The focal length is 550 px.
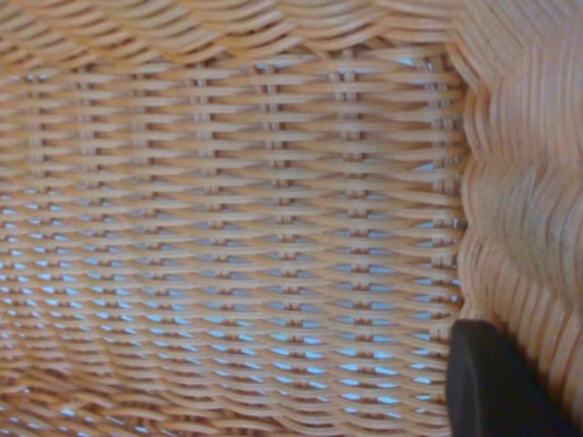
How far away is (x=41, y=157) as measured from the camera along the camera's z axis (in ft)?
0.674

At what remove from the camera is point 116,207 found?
0.198 meters

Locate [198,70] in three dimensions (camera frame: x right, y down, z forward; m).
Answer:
(-0.028, -0.048, 0.176)

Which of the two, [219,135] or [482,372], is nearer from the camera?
[482,372]

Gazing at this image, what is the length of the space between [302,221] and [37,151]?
105 mm

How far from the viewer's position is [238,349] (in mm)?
195

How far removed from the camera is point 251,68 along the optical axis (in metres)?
0.170

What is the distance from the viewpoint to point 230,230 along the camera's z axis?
0.186m

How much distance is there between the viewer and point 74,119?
0.198 m

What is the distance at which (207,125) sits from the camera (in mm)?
181

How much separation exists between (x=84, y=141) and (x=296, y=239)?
0.085 m

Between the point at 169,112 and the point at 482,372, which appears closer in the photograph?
the point at 482,372

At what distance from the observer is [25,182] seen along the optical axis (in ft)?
0.692

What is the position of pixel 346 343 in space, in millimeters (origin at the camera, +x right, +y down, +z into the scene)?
(19, 39, 179)

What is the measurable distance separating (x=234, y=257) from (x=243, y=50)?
0.219 ft

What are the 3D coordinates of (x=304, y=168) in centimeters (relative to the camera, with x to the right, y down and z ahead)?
(0.6, -1.7, 17.1)

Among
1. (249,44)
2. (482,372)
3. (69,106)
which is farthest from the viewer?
(69,106)

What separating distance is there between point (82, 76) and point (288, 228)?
89mm

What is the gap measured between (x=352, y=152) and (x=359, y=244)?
2.8cm

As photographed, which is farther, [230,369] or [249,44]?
[230,369]

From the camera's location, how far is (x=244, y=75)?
6.76 inches

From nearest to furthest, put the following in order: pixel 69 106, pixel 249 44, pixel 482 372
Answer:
pixel 482 372 → pixel 249 44 → pixel 69 106

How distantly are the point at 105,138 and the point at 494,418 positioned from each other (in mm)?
157
